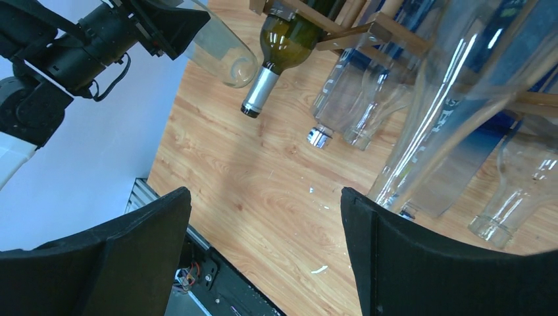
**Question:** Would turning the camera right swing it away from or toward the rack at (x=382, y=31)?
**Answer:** toward

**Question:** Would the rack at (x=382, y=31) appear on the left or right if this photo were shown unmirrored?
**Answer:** right

